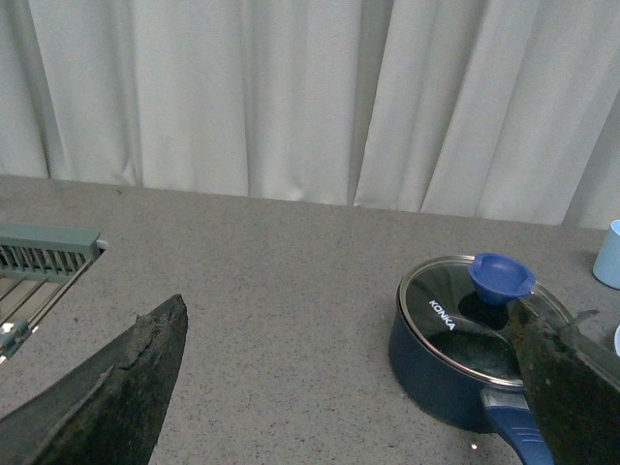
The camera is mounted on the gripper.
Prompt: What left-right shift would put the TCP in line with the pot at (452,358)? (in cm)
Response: 11.3 centimetres right

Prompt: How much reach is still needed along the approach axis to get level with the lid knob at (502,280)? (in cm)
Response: 21.6 centimetres

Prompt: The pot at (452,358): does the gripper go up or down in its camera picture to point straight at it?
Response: down

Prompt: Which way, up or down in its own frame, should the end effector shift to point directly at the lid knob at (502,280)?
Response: down

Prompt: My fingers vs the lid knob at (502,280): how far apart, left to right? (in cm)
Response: 17.3 centimetres right

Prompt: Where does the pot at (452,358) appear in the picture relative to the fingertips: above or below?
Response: below

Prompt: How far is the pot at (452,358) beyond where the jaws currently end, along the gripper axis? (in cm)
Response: 15.5 centimetres

